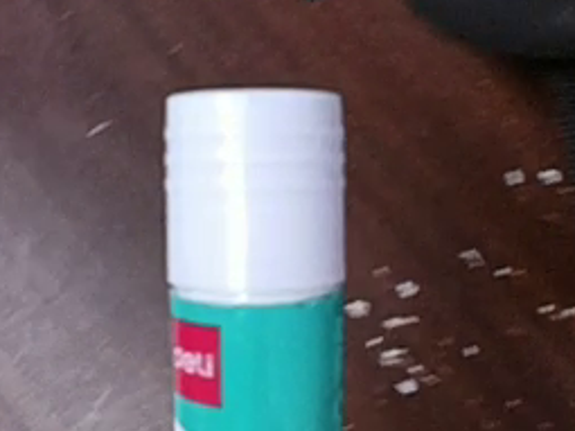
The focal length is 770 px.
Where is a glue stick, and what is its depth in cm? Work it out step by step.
Location: (255, 156)
Edges: (177, 389), (341, 389)
Span in pixels = 341 - 177 = 164 px
Physical span ≈ 1.8 cm
Distance = focal length * physical span / span in pixels = 770 * 1.8 / 164 = 8.5 cm
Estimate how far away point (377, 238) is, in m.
0.191
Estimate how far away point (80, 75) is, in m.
0.214
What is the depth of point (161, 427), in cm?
18.3
